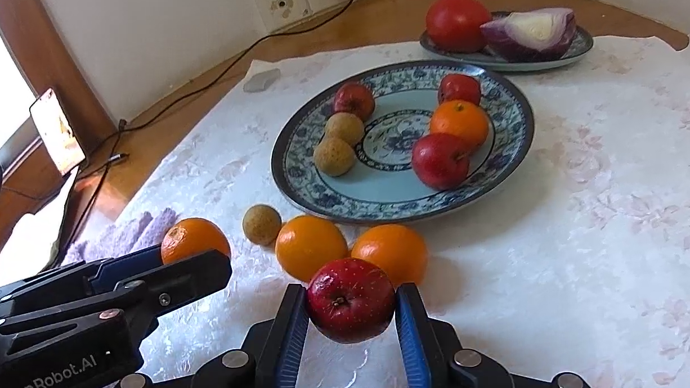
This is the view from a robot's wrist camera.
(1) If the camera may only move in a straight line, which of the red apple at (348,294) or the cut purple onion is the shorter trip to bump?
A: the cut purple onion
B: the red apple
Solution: B: the red apple
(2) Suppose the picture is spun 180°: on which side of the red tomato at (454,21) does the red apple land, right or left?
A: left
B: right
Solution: B: right
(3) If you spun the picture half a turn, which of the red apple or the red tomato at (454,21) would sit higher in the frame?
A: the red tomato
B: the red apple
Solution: B: the red apple
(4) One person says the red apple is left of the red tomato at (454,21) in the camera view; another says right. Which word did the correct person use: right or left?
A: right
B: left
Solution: B: left
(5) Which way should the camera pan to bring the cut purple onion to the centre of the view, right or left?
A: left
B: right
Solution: B: right
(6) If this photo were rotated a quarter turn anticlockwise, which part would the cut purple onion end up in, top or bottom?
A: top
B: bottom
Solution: A: top
